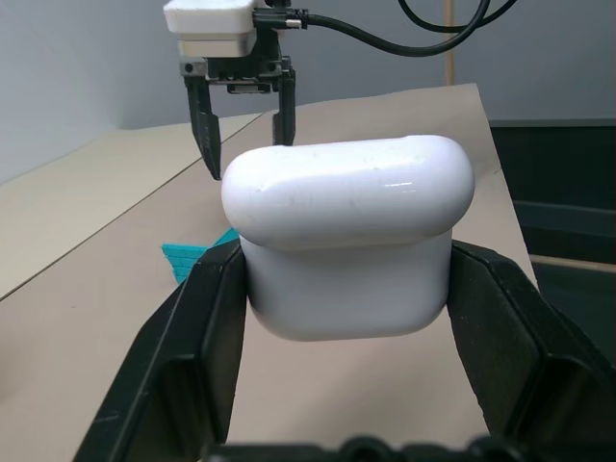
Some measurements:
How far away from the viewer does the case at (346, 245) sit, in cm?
7.7

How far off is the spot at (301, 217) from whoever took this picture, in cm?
7.1

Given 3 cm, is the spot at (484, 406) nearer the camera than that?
Nope.

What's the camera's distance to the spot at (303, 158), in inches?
2.9

